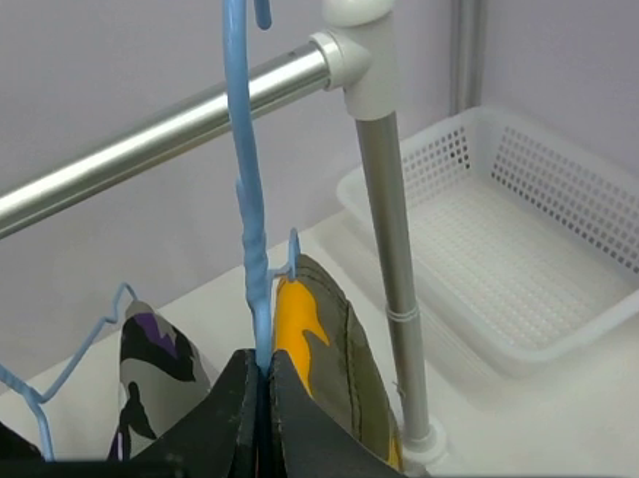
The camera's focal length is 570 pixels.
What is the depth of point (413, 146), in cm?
74.7
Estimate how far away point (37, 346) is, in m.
0.753
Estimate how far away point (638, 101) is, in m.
0.583
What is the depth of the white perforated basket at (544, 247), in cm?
68.0
